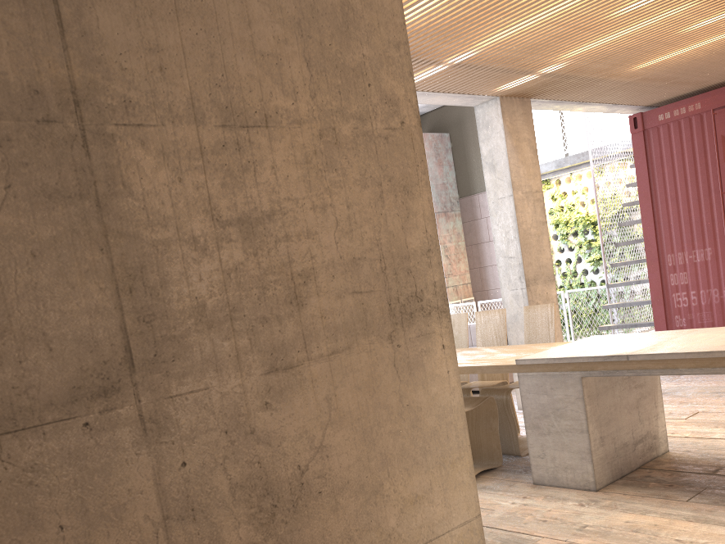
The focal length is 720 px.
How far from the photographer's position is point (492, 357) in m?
5.65

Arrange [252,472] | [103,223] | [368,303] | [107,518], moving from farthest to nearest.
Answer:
[368,303] → [252,472] → [103,223] → [107,518]

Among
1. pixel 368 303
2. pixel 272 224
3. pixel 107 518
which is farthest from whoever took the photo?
pixel 368 303

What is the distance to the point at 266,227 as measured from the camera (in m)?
2.90

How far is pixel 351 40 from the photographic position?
3.33m

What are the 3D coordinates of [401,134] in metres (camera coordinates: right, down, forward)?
(0.18, -0.63, 3.46)

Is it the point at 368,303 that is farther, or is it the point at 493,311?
the point at 493,311

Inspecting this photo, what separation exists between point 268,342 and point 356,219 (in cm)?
72

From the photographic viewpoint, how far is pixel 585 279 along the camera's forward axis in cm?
1400

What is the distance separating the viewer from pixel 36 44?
95.3 inches

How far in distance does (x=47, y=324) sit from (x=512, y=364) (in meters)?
3.51

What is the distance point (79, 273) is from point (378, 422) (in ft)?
4.66

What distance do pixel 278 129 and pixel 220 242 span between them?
56cm

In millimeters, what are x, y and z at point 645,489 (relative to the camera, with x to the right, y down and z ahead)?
(1833, 1402, 4528)

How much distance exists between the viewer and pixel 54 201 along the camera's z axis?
2376 millimetres

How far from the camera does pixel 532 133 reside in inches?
311

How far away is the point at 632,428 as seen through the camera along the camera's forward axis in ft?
16.4

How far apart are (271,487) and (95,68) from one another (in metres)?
1.63

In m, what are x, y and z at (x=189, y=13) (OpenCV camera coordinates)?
(-0.64, -0.94, 2.81)

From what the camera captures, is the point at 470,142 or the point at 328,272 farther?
the point at 470,142

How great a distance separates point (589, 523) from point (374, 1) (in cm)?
304

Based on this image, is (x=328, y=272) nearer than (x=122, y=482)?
No

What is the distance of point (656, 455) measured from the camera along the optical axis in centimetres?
517
